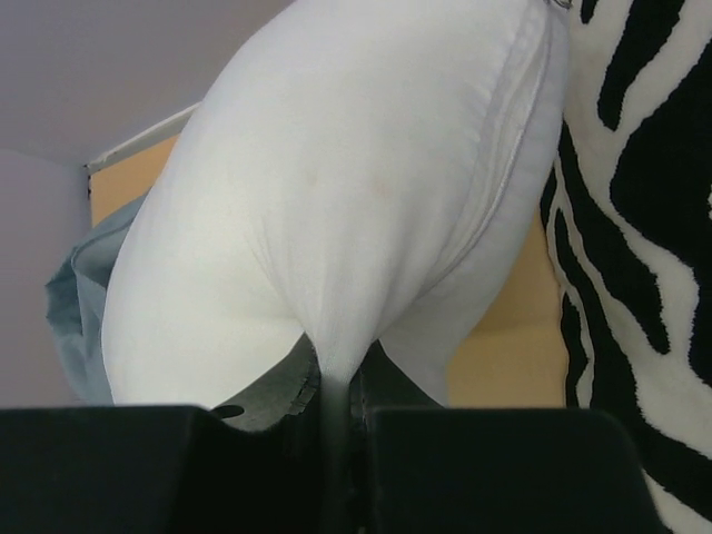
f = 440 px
**Question:** how far away is point (186, 117) from the camera in this shot
Round it. Write numbers in words.
**Answer:** Seventy-one centimetres

**Question:** Please tell me the depth of point (655, 221) as seen from the camera. Round it. Write numbers in words.
**Answer:** Twenty-nine centimetres

**Question:** What is the Euclidean distance between point (309, 356) and point (186, 117)? Round it. Write numbers in words.
**Answer:** Seventy-one centimetres

**Question:** Point (20, 379) — depth? Round it. Write numbers in words.
**Answer:** Seventy-four centimetres

**Question:** Camera-to-point (332, 294) range? Round it. Write numbers in words.
**Answer:** Twelve centimetres

**Question:** Which of the two, point (309, 356) or point (7, 376), is further from the camera?
**Answer:** Point (7, 376)

**Question:** what is distance between point (332, 294) and point (604, 71)
Round it. Write numbers in words.
**Answer:** Thirty centimetres

**Question:** what is distance of point (604, 71) to the camera
Round it. Write numbers in words.
**Answer:** Thirty-one centimetres

